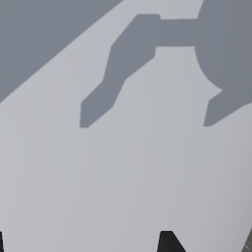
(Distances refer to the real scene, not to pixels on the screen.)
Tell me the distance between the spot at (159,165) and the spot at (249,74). 8.4 centimeters
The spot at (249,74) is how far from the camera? 21.0 centimeters
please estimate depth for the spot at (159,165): 21.4 centimeters
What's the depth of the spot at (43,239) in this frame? 20.9 centimeters
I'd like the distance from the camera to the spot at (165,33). 18.8 centimeters
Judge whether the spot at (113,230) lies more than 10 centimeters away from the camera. yes
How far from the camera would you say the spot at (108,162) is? 20.4 centimeters
